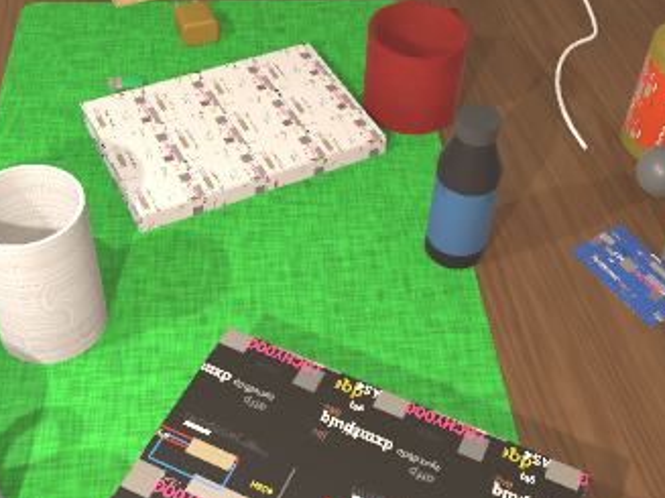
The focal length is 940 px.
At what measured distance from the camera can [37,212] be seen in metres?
0.62

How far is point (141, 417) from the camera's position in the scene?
1.999 ft

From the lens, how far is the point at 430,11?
2.623 ft

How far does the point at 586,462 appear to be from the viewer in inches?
23.63

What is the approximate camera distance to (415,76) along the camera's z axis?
0.75m

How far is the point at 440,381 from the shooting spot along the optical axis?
0.64m

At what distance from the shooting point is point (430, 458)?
0.53m

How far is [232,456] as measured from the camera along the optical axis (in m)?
0.53
